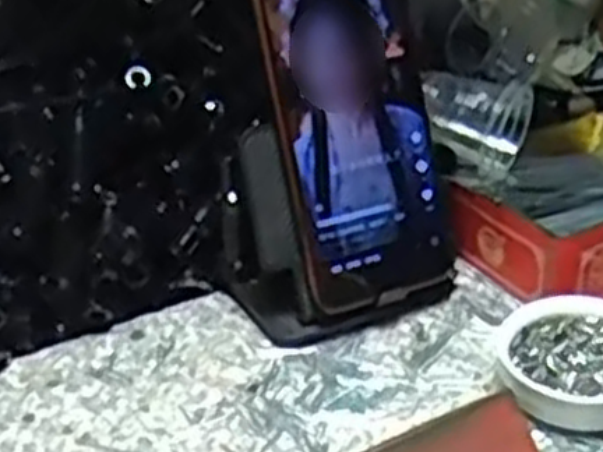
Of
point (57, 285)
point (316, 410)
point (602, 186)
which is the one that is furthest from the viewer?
point (602, 186)

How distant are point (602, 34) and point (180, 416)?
513mm

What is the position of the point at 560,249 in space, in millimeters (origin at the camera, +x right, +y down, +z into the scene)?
(124, 11, 514)

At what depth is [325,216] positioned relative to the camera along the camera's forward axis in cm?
50.9

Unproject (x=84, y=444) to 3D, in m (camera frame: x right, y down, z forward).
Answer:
(-0.093, 0.094, 0.470)

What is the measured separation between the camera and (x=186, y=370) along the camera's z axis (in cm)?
51.3

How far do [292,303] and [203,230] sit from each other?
0.070 metres

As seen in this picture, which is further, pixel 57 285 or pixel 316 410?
pixel 57 285

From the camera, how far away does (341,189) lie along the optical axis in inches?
20.18

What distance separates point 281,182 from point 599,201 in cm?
18.5

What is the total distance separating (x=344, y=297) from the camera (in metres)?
0.519

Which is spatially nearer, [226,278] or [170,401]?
[170,401]

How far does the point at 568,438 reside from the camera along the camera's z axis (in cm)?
45.2

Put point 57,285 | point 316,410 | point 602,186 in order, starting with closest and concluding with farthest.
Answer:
point 316,410 → point 57,285 → point 602,186

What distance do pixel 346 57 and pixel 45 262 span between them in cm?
17.6

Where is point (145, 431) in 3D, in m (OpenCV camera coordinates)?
(-0.068, 0.090, 0.475)

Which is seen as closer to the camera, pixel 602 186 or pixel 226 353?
pixel 226 353

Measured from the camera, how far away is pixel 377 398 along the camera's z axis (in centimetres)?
48.8

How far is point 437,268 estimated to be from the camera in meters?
0.540

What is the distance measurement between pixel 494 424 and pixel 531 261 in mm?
114

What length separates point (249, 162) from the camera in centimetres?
50.8

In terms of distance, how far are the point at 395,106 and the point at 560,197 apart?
11.5 cm

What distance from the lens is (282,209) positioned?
508 millimetres
